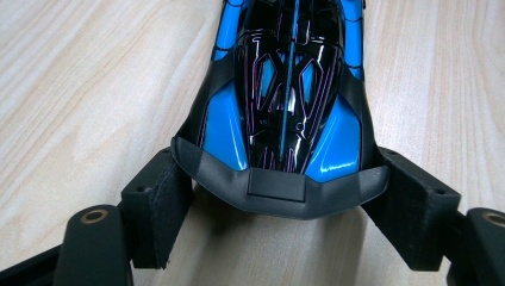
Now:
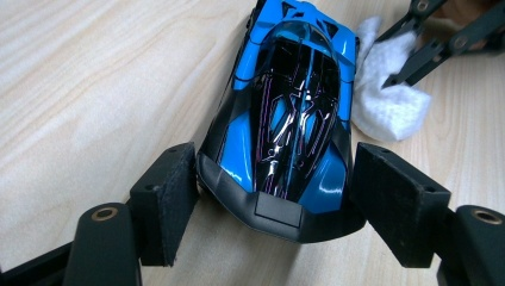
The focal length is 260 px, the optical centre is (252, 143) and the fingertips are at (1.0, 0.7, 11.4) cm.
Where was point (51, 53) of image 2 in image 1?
[45, 69]
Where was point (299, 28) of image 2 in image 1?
out of view
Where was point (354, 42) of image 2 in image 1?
out of view
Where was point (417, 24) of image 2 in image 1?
out of view
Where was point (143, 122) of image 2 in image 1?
[139, 120]
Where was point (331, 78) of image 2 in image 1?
[327, 19]
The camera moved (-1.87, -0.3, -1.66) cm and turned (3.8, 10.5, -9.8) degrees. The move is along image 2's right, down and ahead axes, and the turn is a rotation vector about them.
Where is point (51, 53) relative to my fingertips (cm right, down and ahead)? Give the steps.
Match in image 1: (45, 69)
Lens distortion: small
Corrected for the turn = (45, 69) rotated by (-3.8, -10.5, 9.8) degrees = (-22, 32)
Parallax in x = -22 - 51 = -73 px
Pixels from centre = -22 - 252 = -274 px
Depth = (focal length * move right - pixels from centre * move ahead) / parallax = (260 * (-1.87) - (-274) * (-1.66)) / (-73) = (-486.2 - 454.84) / (-73) = -941.04 / (-73) = 12.9 cm
Right of the camera = (x - centre x) * depth / focal length = (51 - 252) * 12.9 / 260 = -10.0 cm
Down from the camera = (y - centre y) * depth / focal length = (53 - 143) * 12.9 / 260 = -4.5 cm
From the fingertips = (right, down, depth) - fingertips = (-10.0, -4.5, 12.9) - (1.0, 0.7, 11.4) = (-11.0, -5.2, 1.5) cm
Is that point where the fingertips would close? no
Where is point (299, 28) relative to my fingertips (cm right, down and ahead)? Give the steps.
Match in image 1: out of view, so can't triangulate
Depth ~ 11.6 cm
Right of the camera = (x - centre x) * depth / focal length = (299 - 252) * 11.6 / 260 = 2.1 cm
Down from the camera = (y - centre y) * depth / focal length = (28 - 143) * 11.6 / 260 = -5.1 cm
From the fingertips = (right, down, depth) - fingertips = (2.1, -5.1, 11.6) - (1.0, 0.7, 11.4) = (1.1, -5.8, 0.2) cm
Is that point where the fingertips would close? no
